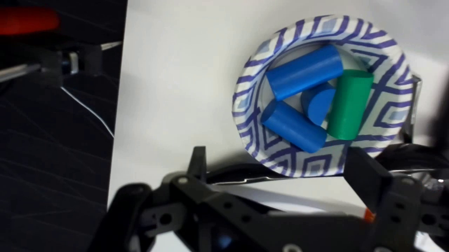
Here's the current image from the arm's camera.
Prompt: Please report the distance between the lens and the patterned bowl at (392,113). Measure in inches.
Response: Around 9.0 in.

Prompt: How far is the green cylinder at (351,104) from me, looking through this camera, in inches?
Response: Estimated at 9.2 in.

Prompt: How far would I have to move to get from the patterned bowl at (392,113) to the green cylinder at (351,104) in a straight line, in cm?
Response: About 3.6 cm, straight-line.

